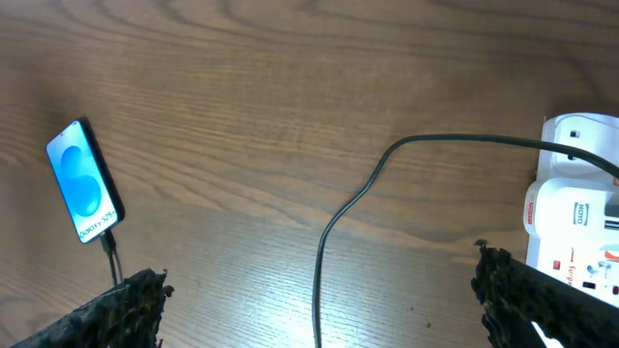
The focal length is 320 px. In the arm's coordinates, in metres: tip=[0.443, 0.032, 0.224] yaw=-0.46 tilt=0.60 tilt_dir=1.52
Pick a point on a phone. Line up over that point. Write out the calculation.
Phone: at (91, 196)
Going straight down, the gripper lands at: (367, 232)
Error right in the image ≈ -0.353 m
Error up in the image ≈ 0.036 m
Image right, in the arm's axes = (cos(yaw), sin(yaw)) = (cos(-0.46), sin(-0.46)) = (0.896, -0.444)
Image up, in the arm's axes = (-sin(yaw), cos(yaw)) = (0.444, 0.896)
Move = error right * image right + error up * image up = -0.353 * (0.896, -0.444) + 0.036 * (0.444, 0.896) = (-0.300, 0.189) m
Goal = tip + move = (0.443, 0.032) + (-0.300, 0.189) = (0.143, 0.221) m
Length of the move = sqrt((-0.300)^2 + 0.189^2) = 0.355 m
Already lined up (within 0.02 m)? 0.355 >= 0.02, so no
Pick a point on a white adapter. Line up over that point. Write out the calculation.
White adapter: at (571, 217)
Going straight down, the gripper lands at: (367, 232)
Error right in the image ≈ 0.147 m
Error up in the image ≈ 0.018 m
Image right, in the arm's axes = (cos(yaw), sin(yaw)) = (cos(-0.46), sin(-0.46)) = (0.896, -0.444)
Image up, in the arm's axes = (-sin(yaw), cos(yaw)) = (0.444, 0.896)
Move = error right * image right + error up * image up = 0.147 * (0.896, -0.444) + 0.018 * (0.444, 0.896) = (0.140, -0.049) m
Goal = tip + move = (0.443, 0.032) + (0.140, -0.049) = (0.583, -0.017) m
Length of the move = sqrt(0.140^2 + (-0.049)^2) = 0.148 m
Already lined up (within 0.02 m)? 0.148 >= 0.02, so no
